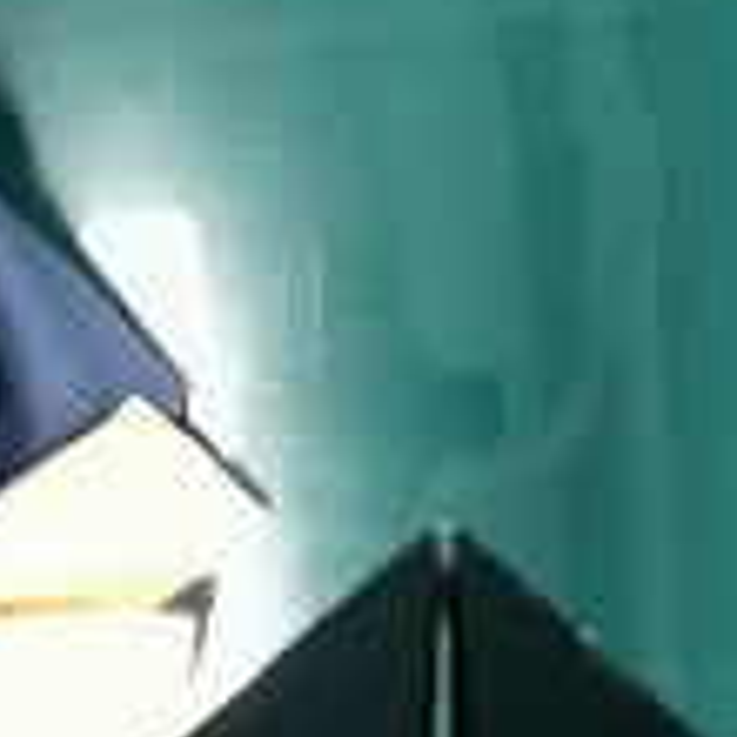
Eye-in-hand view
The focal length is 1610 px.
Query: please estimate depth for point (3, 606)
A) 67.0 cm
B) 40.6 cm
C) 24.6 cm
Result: B
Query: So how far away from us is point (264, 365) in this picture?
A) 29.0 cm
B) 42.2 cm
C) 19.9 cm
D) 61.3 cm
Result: B
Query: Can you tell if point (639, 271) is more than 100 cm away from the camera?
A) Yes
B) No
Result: B
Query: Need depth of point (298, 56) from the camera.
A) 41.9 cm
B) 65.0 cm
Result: A
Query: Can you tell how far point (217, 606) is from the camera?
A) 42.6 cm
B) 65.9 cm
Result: A
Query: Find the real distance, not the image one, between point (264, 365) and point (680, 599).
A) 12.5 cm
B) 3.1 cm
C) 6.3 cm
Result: A
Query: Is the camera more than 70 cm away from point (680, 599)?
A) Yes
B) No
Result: B
